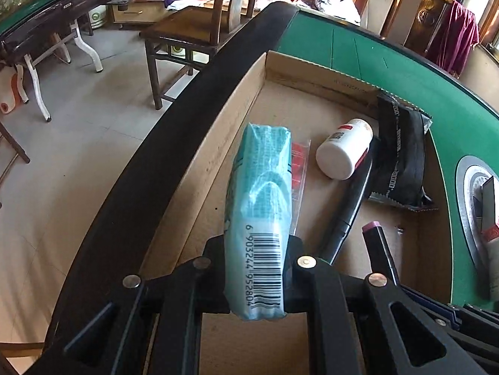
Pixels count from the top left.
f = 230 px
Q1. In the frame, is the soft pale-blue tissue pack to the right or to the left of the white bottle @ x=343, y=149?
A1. Left

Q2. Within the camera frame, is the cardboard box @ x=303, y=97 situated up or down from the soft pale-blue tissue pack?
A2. Up

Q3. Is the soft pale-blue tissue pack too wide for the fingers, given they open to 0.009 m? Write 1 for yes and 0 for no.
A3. 1

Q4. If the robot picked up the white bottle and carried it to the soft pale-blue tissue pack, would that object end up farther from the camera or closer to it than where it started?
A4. Closer

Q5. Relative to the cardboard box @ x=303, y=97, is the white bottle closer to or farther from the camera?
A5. Closer

